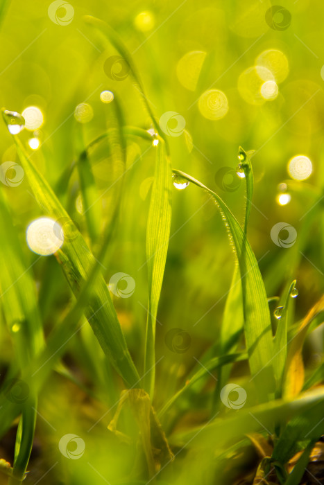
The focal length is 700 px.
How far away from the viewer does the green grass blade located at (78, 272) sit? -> It's 16.7 cm away.
